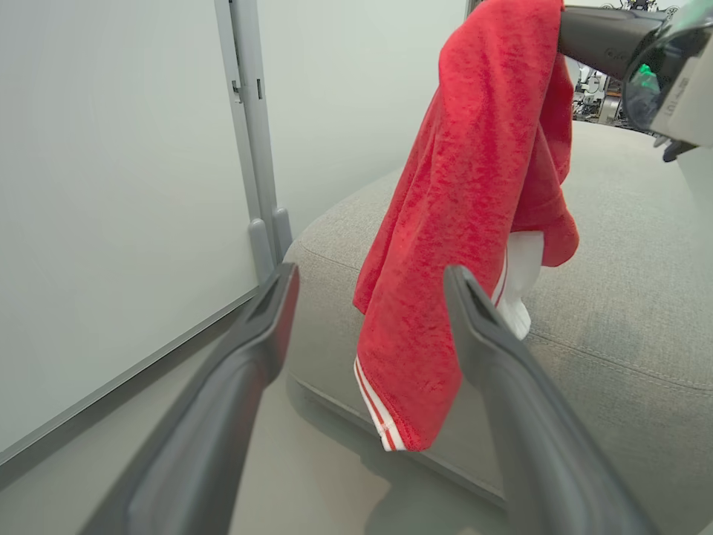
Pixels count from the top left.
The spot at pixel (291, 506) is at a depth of 0.515 meters.
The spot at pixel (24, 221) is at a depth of 0.439 meters.
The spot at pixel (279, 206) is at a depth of 0.809 meters.
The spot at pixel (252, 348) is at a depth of 0.076 meters.
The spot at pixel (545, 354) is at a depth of 0.342 meters.
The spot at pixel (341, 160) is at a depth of 0.937 meters.
